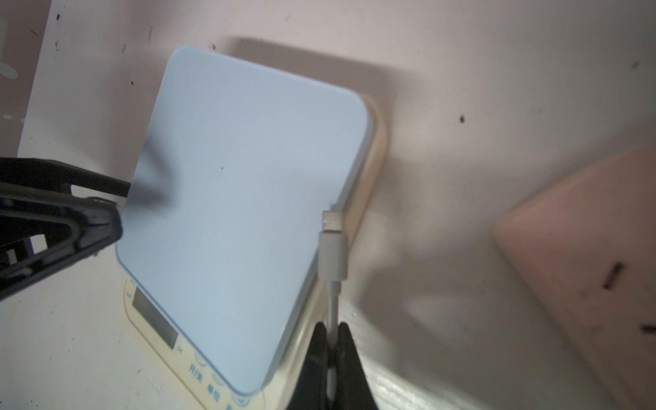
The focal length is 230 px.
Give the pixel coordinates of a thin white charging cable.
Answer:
(333,305)

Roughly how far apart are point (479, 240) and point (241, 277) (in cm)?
10.2

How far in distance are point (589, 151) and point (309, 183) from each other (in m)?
0.10

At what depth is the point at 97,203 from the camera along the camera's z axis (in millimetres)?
102

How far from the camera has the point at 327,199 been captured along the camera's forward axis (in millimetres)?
89

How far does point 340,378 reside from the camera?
2.72 inches

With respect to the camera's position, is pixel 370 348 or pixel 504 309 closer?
pixel 504 309

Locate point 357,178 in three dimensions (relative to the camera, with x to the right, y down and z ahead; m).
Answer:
(0.011, -0.009, 0.091)

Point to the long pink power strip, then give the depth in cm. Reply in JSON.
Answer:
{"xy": [582, 255], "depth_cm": 6.2}

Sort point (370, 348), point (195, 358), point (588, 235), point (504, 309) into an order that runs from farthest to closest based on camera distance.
point (195, 358) → point (370, 348) → point (504, 309) → point (588, 235)

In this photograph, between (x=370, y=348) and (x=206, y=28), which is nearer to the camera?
(x=370, y=348)

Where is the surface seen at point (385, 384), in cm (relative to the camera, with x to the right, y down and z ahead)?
(2.6, 7.8, 10.5)

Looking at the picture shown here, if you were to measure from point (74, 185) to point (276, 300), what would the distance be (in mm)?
180

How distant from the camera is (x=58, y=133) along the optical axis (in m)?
0.25

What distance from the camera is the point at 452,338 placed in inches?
3.77

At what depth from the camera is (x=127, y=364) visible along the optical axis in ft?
0.58

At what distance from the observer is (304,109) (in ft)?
0.31

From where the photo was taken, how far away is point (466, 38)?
9.7 cm

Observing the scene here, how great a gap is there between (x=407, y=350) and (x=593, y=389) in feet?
0.20
